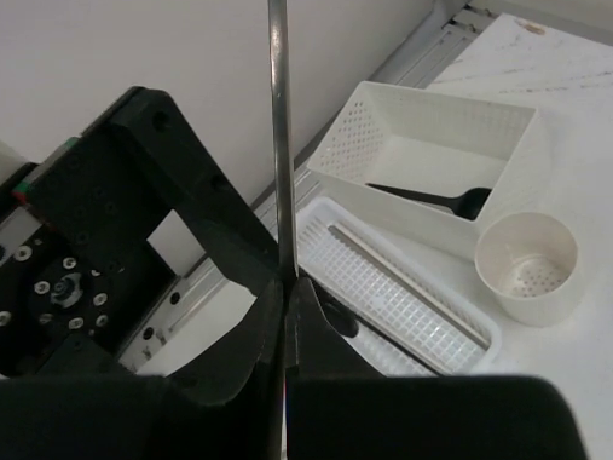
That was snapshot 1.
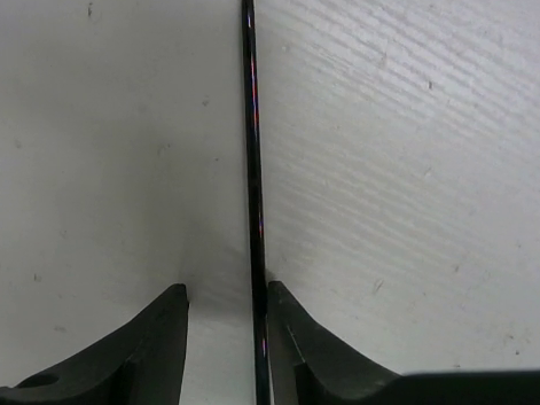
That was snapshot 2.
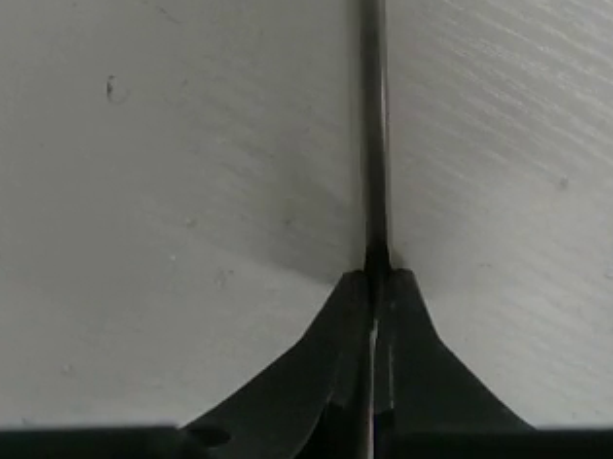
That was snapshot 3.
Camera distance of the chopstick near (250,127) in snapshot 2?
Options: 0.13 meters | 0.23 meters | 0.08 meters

0.13 meters

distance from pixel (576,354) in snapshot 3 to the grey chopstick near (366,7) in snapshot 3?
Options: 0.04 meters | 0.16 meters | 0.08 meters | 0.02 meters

0.08 meters

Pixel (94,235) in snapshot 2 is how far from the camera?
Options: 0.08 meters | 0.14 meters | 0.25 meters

0.14 meters

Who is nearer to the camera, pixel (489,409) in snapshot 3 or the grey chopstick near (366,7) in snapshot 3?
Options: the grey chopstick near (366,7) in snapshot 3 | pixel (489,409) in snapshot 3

pixel (489,409) in snapshot 3

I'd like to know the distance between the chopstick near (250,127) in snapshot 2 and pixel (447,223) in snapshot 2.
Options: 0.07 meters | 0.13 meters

0.07 meters

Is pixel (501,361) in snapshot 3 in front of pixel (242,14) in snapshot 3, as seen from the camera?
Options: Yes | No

No

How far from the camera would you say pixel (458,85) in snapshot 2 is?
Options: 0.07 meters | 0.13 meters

0.13 meters

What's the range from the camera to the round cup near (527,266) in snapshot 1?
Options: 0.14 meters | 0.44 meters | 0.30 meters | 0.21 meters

0.44 meters

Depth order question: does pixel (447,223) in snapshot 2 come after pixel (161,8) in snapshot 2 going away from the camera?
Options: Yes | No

Yes

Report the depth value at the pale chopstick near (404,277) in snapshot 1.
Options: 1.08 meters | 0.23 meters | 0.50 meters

0.50 meters

